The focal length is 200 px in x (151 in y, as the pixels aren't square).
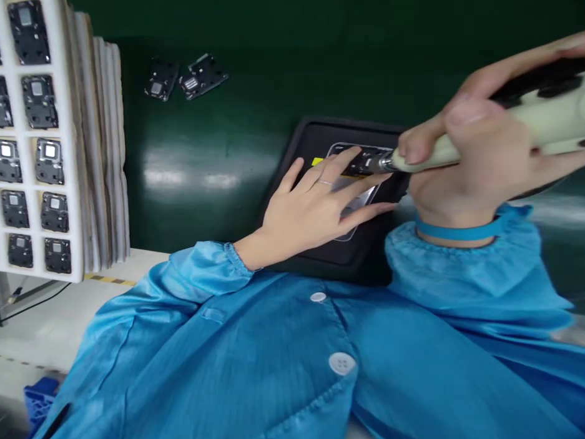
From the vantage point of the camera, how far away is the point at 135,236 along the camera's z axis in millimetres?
281

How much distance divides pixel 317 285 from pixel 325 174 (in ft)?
0.680

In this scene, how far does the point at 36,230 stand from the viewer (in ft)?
0.522

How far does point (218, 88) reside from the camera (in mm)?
263

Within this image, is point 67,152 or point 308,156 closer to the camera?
point 67,152

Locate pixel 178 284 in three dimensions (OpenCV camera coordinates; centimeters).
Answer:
(-15.2, 12.4, 25.0)

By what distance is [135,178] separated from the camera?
0.265 meters

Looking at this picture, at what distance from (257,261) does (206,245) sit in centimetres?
7.8

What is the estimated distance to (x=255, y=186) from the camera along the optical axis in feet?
0.986

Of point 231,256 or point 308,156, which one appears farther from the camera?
point 308,156

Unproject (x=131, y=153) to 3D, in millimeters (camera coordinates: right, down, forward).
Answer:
(-244, -145, 257)

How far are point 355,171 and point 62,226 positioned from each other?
392 mm

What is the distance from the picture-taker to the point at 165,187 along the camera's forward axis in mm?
274

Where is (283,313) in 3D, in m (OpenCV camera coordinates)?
(-0.011, 0.147, 0.253)

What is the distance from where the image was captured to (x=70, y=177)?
0.520ft

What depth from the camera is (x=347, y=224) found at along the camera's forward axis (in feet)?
0.935

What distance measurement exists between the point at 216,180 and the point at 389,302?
0.948 feet

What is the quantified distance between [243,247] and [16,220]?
320 millimetres

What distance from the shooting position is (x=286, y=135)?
297 millimetres

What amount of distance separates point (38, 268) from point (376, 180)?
476mm
